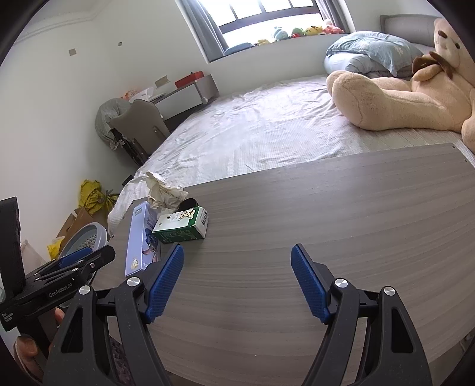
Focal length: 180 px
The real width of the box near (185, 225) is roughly 1.7 inches.
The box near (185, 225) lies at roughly 9.2 inches from the camera.
